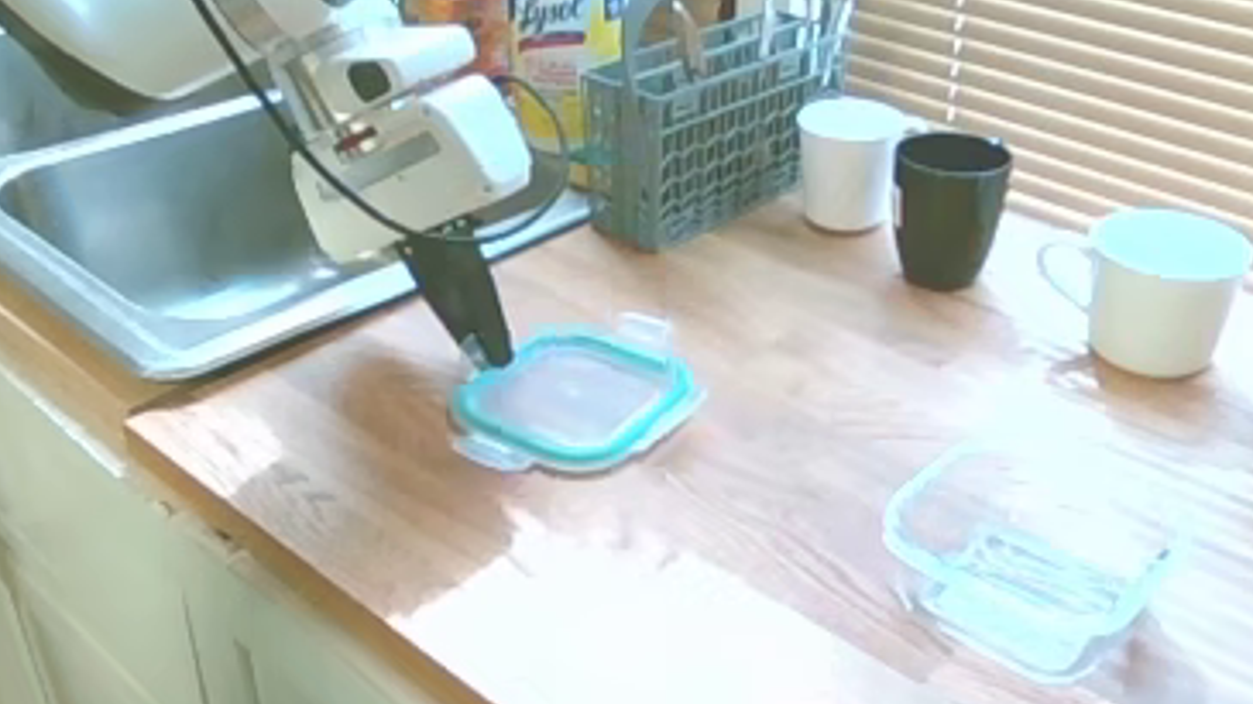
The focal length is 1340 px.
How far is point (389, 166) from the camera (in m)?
0.833
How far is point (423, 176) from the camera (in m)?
0.812
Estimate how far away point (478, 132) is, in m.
0.775
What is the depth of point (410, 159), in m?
0.813
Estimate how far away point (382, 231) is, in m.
0.866
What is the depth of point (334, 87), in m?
0.793
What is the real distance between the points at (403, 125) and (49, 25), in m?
0.200
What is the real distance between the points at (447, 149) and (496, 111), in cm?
3.6
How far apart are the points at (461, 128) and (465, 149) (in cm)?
1.2
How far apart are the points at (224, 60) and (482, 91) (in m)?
0.144
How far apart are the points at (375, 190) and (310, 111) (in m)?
0.067
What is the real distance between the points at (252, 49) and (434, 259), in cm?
18.8
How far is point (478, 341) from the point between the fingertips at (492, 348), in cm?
1.0
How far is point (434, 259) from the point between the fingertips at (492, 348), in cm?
7.0
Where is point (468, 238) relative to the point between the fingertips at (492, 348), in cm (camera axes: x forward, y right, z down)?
-3.2, -1.1, -7.0
